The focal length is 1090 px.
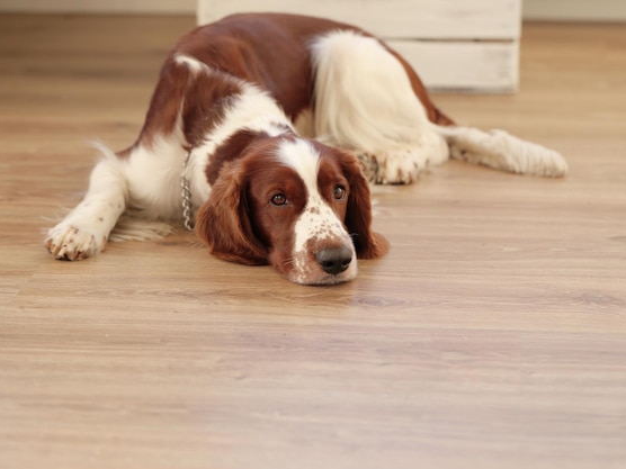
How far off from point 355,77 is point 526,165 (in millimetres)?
541

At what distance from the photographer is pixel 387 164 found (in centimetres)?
297

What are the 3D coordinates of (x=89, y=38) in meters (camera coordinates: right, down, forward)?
(-1.03, -0.91, 5.05)

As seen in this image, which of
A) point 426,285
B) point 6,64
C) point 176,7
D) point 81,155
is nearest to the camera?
point 426,285

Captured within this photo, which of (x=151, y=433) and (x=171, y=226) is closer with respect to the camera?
(x=151, y=433)

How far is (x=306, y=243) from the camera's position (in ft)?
7.15

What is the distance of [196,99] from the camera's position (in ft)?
8.40

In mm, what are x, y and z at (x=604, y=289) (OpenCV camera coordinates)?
(593, 112, 2226)

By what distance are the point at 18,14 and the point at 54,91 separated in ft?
6.19

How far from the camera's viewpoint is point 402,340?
6.46 ft

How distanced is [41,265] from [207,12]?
1892mm

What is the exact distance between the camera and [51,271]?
89.9 inches

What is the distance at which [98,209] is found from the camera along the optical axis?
2.48 m

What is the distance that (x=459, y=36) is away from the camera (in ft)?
13.1

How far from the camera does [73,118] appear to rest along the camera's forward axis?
3612 millimetres

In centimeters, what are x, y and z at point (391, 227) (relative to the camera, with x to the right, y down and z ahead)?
(19, -2, 260)

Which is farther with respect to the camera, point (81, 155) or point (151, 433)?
point (81, 155)

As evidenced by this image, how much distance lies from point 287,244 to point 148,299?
1.00 feet

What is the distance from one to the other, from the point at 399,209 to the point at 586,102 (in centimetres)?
144

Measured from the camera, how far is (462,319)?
2.06 meters

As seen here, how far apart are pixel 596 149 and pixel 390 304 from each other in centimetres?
141

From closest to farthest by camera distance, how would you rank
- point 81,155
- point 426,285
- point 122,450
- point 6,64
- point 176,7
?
point 122,450 → point 426,285 → point 81,155 → point 6,64 → point 176,7

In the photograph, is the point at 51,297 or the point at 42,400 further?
the point at 51,297
